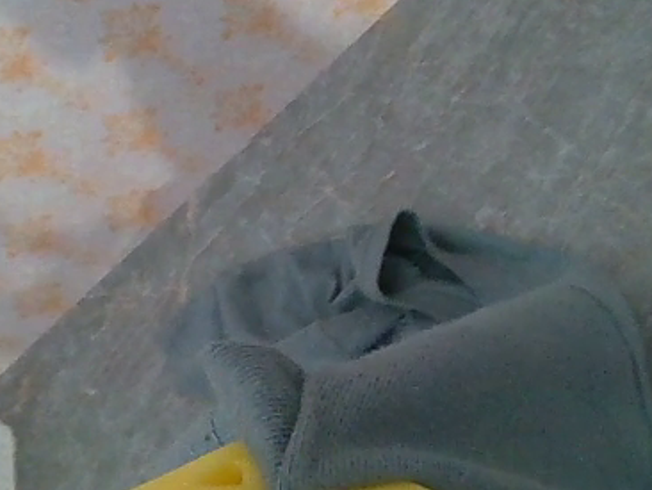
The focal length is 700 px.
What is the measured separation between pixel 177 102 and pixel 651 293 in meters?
0.38

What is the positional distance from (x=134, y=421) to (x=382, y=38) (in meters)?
0.39

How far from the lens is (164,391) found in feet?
1.96

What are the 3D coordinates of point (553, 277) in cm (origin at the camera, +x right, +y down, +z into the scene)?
(13.6, 1.9, 42.8)

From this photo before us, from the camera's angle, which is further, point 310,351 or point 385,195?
point 385,195

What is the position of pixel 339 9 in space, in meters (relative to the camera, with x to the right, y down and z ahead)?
(0.011, -0.194, 0.568)

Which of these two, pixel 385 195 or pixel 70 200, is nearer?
pixel 385 195

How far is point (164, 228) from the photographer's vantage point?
66.1 cm

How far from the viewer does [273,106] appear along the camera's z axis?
61.6 centimetres

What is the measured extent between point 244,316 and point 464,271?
0.599 feet

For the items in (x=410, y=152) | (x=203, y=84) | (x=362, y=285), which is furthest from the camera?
(x=203, y=84)

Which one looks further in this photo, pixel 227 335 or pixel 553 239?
pixel 227 335

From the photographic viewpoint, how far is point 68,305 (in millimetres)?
706

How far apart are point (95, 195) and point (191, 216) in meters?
0.09

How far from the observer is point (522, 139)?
0.48 meters

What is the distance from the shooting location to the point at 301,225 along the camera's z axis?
0.57m

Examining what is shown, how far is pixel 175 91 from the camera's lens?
22.18 inches

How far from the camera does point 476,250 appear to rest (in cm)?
46.4

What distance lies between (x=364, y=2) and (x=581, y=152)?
227 millimetres

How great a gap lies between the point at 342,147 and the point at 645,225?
0.784 ft

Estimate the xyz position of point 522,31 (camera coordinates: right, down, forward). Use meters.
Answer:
(0.142, -0.155, 0.504)

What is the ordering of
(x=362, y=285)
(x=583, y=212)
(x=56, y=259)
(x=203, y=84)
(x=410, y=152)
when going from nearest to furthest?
(x=583, y=212)
(x=362, y=285)
(x=410, y=152)
(x=203, y=84)
(x=56, y=259)

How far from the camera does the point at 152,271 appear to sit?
2.138 ft
